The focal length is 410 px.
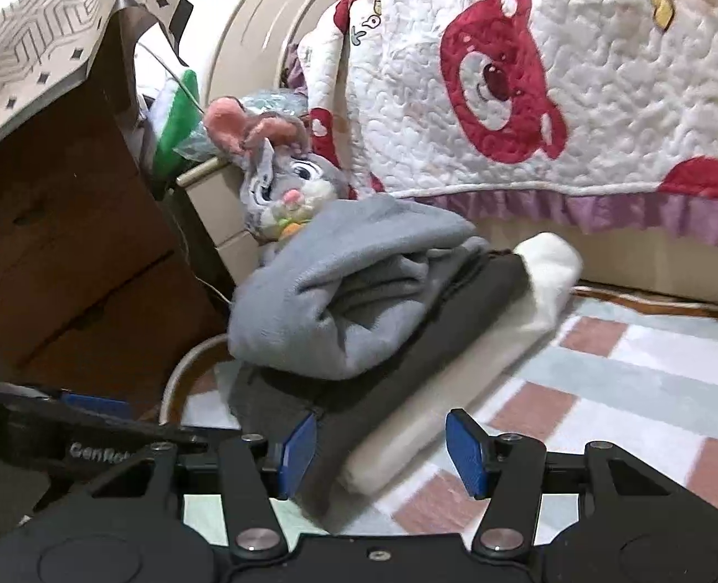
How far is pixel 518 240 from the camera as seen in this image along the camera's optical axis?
1.957ft

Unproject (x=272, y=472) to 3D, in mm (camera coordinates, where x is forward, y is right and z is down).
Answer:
(90, -21, 43)

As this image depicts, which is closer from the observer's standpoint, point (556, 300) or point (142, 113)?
point (556, 300)

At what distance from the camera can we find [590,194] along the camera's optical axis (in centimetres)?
42.0

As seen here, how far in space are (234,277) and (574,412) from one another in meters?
0.70

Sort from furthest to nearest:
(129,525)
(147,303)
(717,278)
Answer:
1. (147,303)
2. (717,278)
3. (129,525)

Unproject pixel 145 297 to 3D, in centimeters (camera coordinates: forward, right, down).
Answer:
(55.8, -31.6, 0.2)

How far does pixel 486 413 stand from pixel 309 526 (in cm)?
20.9

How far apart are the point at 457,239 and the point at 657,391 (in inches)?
9.82

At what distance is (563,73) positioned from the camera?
0.38 m

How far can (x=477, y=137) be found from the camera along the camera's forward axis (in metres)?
0.55

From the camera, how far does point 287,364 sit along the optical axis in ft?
1.16

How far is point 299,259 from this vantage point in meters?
0.41

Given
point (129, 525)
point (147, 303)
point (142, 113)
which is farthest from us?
point (142, 113)

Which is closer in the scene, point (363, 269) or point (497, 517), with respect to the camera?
point (497, 517)

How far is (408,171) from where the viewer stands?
0.67 metres

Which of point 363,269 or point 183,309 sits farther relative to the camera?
point 183,309

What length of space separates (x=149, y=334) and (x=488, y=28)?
0.64m

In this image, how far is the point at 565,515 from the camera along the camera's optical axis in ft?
0.82

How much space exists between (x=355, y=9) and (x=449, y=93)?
0.29 meters

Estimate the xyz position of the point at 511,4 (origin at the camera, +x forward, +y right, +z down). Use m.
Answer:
(0.391, 0.177, -0.357)

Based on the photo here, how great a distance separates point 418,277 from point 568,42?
1.050 ft

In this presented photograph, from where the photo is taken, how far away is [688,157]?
0.30m
